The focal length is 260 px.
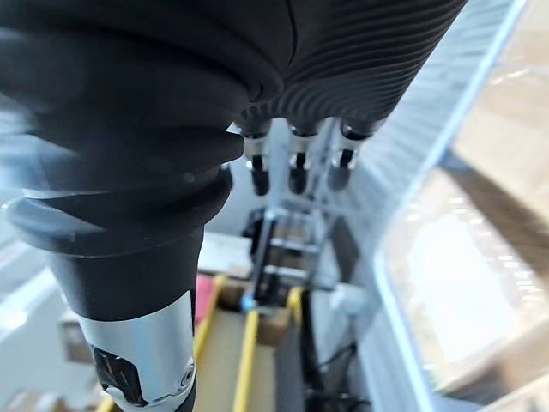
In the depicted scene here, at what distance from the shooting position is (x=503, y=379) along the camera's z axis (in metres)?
0.22

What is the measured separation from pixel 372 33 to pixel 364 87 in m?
0.02

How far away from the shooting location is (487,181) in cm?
25.0

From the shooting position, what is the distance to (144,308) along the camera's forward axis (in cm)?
7.2

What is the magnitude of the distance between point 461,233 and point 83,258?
12.66 inches

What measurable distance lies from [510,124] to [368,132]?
21.7 cm

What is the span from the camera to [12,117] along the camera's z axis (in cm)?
4.4

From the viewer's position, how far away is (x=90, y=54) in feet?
0.13

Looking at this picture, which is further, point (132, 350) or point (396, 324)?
point (396, 324)

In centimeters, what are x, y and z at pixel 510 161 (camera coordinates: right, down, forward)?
(21.2, -4.8, 22.9)

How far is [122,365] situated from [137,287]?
1.10 inches

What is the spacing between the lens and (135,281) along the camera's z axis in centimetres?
6.7

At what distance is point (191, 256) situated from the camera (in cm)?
7.6

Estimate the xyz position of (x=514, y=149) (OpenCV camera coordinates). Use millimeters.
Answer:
(214, -58, 228)

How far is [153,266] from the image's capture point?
0.07m

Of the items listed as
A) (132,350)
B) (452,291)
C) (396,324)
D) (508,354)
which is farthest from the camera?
(396,324)

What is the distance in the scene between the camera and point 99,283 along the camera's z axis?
6.5cm

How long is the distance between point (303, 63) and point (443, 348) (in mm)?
326

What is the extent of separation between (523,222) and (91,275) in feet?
0.96

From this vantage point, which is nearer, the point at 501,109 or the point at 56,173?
the point at 56,173

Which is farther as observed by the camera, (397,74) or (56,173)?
(397,74)

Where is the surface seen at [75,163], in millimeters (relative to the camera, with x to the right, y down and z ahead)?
(-36, -10, 48)

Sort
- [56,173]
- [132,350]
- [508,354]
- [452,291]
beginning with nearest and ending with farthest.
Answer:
[56,173], [132,350], [508,354], [452,291]
